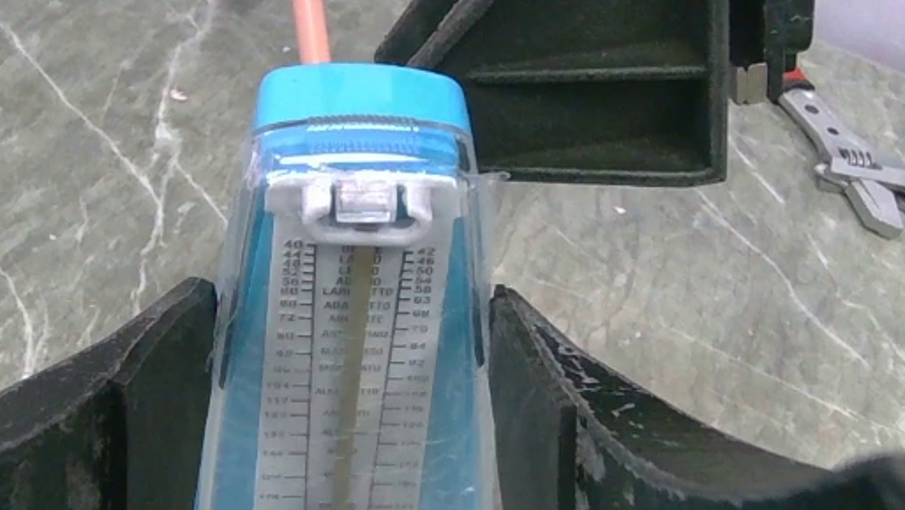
Does the TCP fall short of the metal wrench at (868,157) after 400 millimeters along its heading? Return a boolean.
false
For alignment with the metal wrench at (868,157), what lateral step should the arm take in millimetres?
About 284 millimeters to the right, I think.
